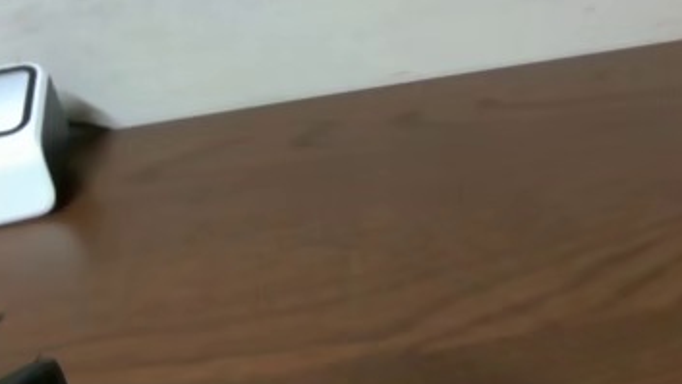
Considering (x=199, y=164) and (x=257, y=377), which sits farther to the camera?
(x=199, y=164)

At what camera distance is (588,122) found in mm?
492

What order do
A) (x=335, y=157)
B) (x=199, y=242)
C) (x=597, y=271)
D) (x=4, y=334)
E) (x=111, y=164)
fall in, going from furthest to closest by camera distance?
(x=111, y=164), (x=335, y=157), (x=199, y=242), (x=4, y=334), (x=597, y=271)

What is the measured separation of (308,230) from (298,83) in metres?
0.22

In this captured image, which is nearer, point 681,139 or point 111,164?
point 681,139

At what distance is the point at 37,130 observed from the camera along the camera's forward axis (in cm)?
47.3

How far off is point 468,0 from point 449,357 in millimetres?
370

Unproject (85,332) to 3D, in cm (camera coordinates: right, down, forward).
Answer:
(-14.6, 8.1, 36.9)

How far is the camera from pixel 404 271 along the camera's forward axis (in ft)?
1.22

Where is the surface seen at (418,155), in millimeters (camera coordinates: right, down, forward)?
(61, -29, 488)

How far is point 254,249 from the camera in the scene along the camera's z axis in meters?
0.41

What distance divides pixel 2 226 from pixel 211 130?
18.6 centimetres

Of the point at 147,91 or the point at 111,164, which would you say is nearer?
the point at 111,164

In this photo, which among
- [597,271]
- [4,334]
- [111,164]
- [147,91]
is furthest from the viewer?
[147,91]

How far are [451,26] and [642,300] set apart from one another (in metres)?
0.34

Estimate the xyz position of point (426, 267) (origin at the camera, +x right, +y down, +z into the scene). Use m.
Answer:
(0.051, 0.045, 0.374)

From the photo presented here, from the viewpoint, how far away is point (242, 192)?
1.568 ft

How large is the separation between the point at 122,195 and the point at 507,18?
37.5 centimetres

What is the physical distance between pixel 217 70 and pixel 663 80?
15.87 inches

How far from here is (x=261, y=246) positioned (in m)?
0.42

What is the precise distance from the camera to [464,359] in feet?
1.01

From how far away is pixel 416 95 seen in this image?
0.58 m

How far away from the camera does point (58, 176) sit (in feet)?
1.66
